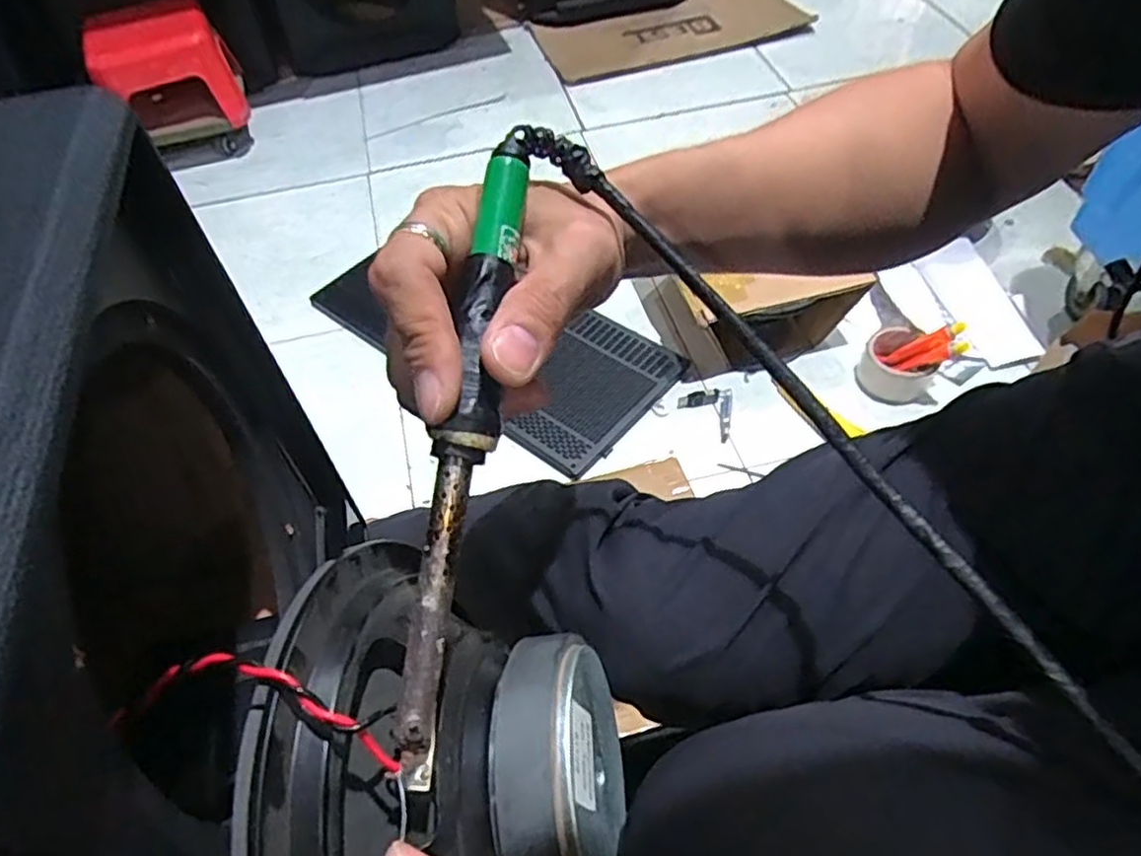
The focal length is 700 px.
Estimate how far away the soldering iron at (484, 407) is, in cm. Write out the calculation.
Edge pixels: (569, 140), (399, 744)
Physical span across the line of sight ≈ 21.4 cm
Span in the image = √((569 - 399)² + (744 - 140)²) = 627 px
Distance = focal length · physical span / span in the image = 700 · 21.4 / 627 = 23.9 cm
